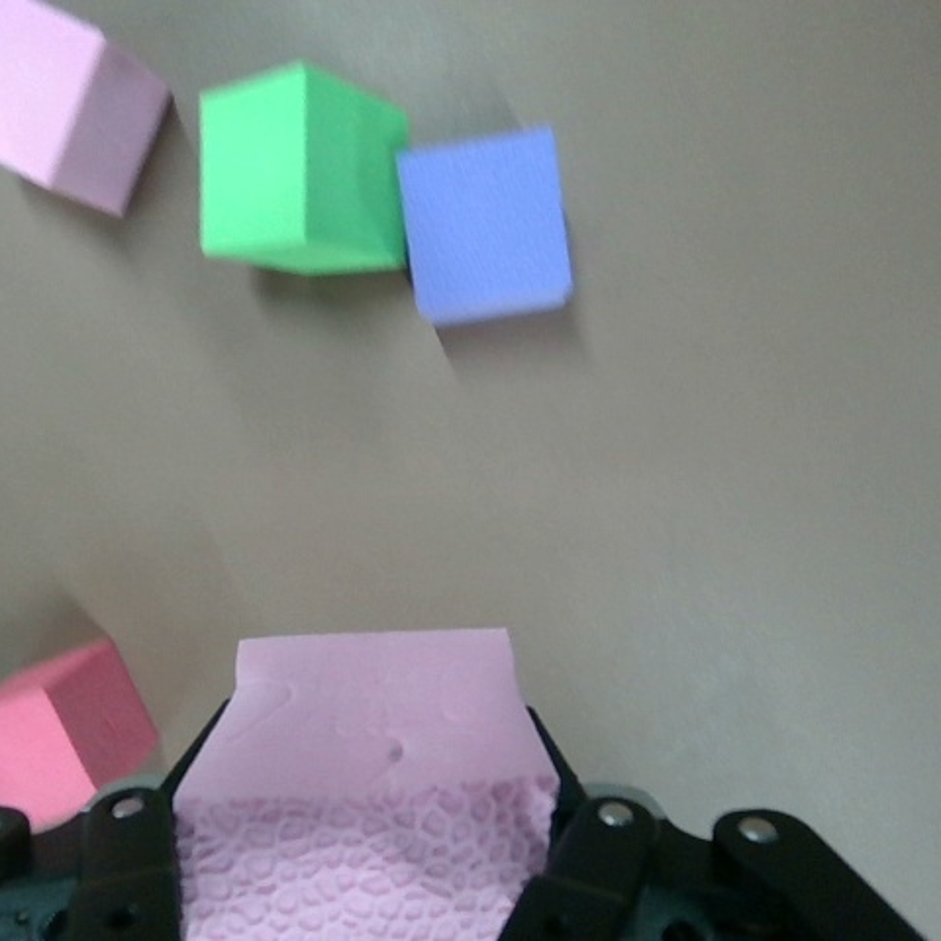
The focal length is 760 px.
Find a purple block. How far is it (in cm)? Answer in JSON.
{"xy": [485, 216], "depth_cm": 28.8}
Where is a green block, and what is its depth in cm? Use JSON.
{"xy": [297, 148], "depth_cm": 27.4}
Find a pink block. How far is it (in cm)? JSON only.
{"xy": [32, 89], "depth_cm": 30.0}
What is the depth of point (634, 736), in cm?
37.1
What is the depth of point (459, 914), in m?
0.12
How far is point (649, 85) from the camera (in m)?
0.33
